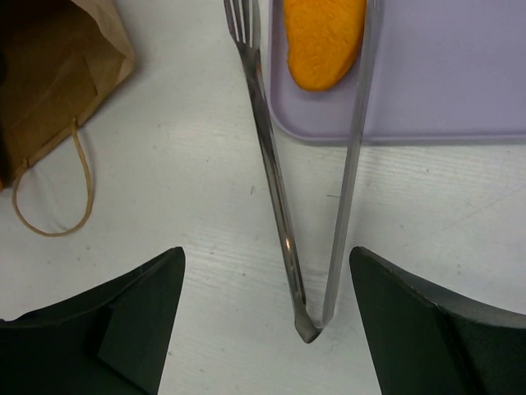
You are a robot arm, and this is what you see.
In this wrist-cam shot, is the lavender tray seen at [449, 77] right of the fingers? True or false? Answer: true
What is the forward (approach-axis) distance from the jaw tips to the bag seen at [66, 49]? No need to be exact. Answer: 8 in
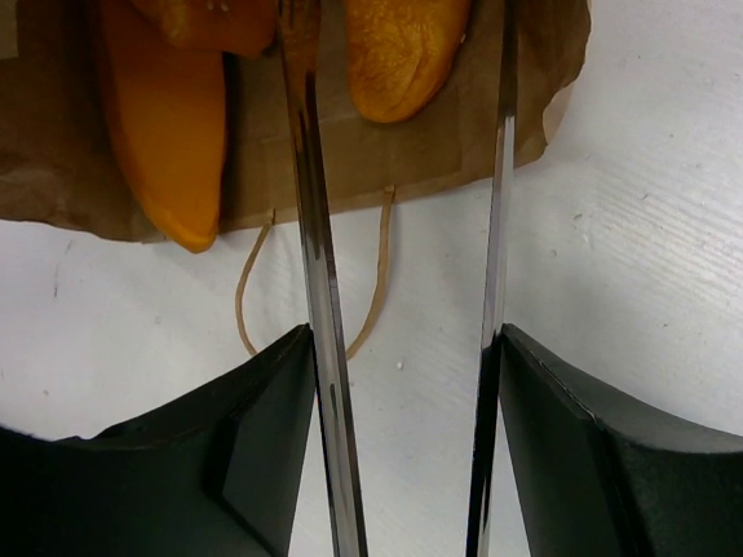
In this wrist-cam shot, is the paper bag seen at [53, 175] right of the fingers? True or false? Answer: false
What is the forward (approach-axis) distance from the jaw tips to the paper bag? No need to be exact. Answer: 3 in
